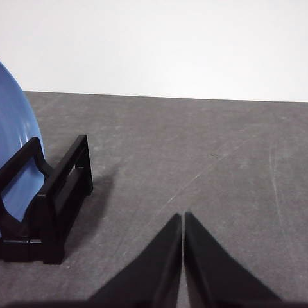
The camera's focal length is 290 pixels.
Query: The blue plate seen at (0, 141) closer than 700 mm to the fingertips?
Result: Yes.
